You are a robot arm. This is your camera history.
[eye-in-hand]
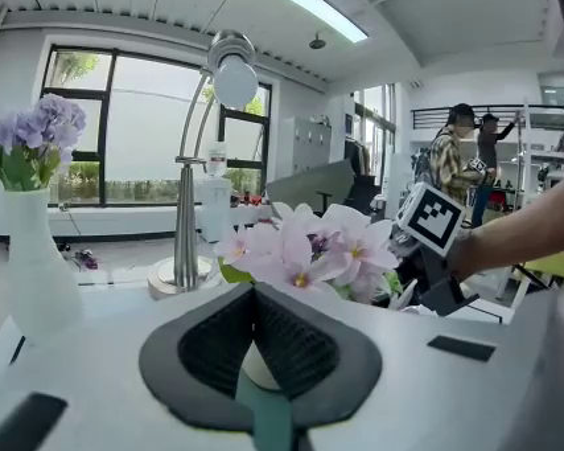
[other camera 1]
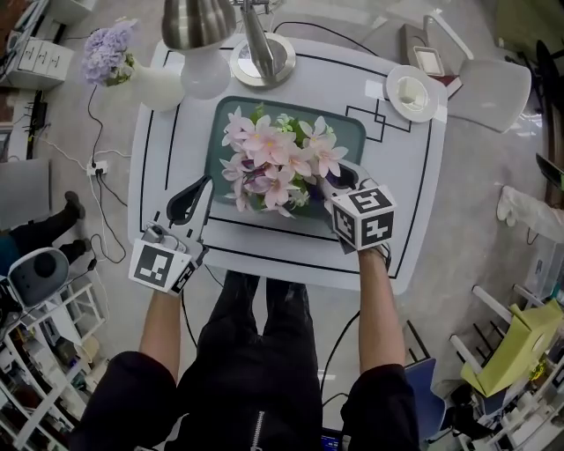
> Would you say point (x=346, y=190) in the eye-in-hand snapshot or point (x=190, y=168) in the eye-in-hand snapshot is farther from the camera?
point (x=346, y=190) in the eye-in-hand snapshot
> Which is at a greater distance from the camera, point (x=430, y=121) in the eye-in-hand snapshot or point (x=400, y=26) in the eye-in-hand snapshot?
point (x=430, y=121) in the eye-in-hand snapshot
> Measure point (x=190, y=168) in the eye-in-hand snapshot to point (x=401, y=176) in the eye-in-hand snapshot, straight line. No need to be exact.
13 ft
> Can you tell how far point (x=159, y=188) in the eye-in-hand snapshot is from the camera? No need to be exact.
8 ft
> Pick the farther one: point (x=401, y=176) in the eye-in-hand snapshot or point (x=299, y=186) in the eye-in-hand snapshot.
point (x=401, y=176) in the eye-in-hand snapshot
